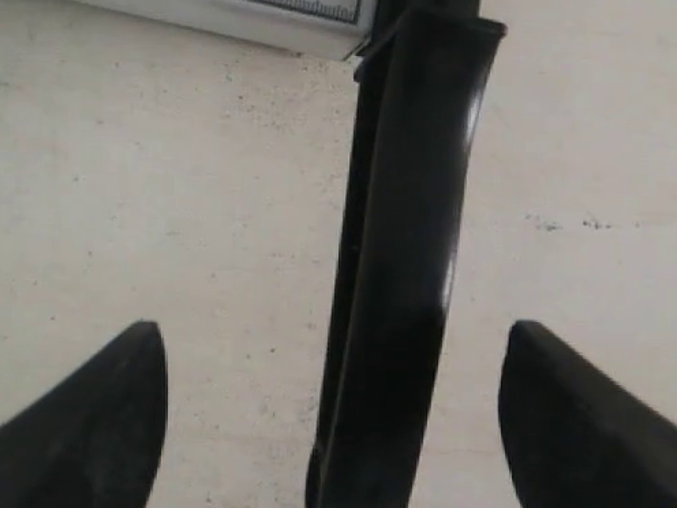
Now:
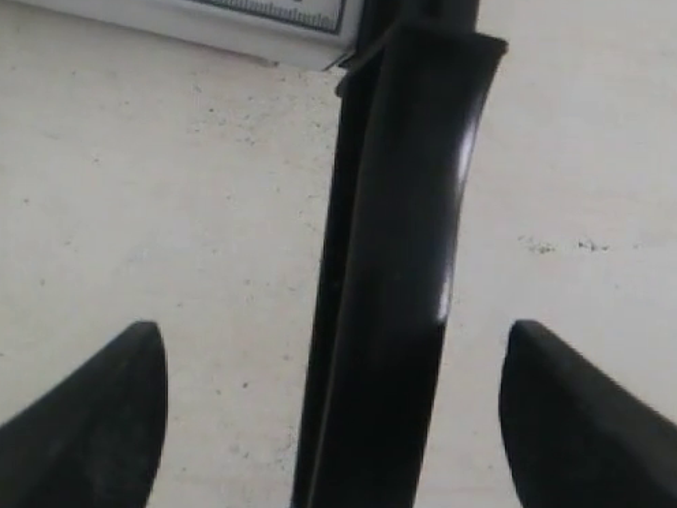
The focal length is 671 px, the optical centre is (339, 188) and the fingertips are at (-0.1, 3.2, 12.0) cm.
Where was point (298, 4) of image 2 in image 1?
out of view
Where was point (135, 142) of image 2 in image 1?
[173, 127]
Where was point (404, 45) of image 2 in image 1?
[413, 31]
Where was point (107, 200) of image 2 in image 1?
[147, 179]
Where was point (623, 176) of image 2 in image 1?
[625, 159]
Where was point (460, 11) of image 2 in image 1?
out of view
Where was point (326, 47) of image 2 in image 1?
[345, 36]
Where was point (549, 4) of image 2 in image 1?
out of view
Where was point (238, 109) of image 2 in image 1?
[265, 97]
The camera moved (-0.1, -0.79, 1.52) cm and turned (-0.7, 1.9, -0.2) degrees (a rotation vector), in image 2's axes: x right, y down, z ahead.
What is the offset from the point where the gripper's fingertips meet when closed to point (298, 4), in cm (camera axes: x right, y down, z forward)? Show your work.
Match in image 1: out of view, so can't triangulate
Depth ≈ 14.1 cm
Right of the camera = (x − centre x) × depth / focal length = (298 − 339) × 14.1 / 671 = -0.9 cm
Down from the camera = (y − centre y) × depth / focal length = (4 − 188) × 14.1 / 671 = -3.9 cm
Offset = (right, down, depth) − fingertips = (-0.9, -3.9, 14.1) − (-0.1, 3.2, 12.0) = (-0.8, -7.1, 2.1) cm
Would closing now pinch that exact spot? no
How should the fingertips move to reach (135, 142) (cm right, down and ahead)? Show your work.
Match in image 1: (173, 127)
Lens distortion: small
With the camera's turn undone = (173, 127) rotated by (0.7, -1.9, 0.2) degrees = (149, 118)
Parallax in y = 118 − 142 = -24 px
Pixels from centre = 118 − 188 = -70 px
Depth = (focal length × move down − pixels from centre × move ahead) / parallax = (671 × (-0.79) − (-70) × 1.52) / (-24) = (-530.09 − (-106.4)) / (-24) = -423.69 / (-24) = 17.7 cm
Right of the camera = (x − centre x) × depth / focal length = (135 − 339) × 17.7 / 671 = -5.4 cm
Down from the camera = (y − centre y) × depth / focal length = (142 − 188) × 17.7 / 671 = -1.2 cm
Offset = (right, down, depth) − fingertips = (-5.4, -1.2, 17.7) − (-0.1, 3.2, 12.0) = (-5.3, -4.4, 5.7) cm
Would closing now pinch that exact spot? no
